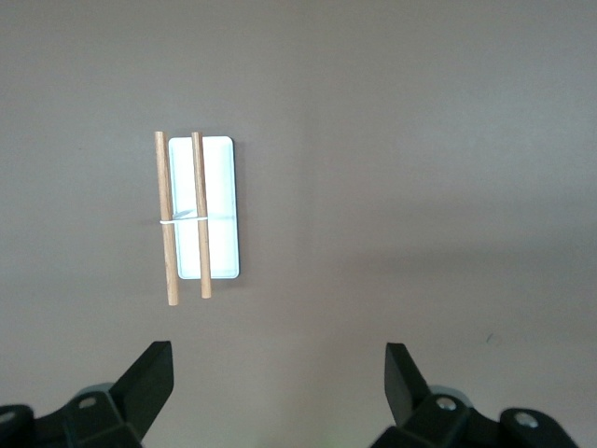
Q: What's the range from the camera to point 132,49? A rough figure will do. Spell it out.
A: fifty-eight centimetres
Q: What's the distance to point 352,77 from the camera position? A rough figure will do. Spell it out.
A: fifty-nine centimetres
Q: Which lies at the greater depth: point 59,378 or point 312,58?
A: point 59,378
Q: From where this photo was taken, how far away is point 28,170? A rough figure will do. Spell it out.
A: sixty-one centimetres
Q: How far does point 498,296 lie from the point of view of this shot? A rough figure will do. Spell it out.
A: sixty-four centimetres
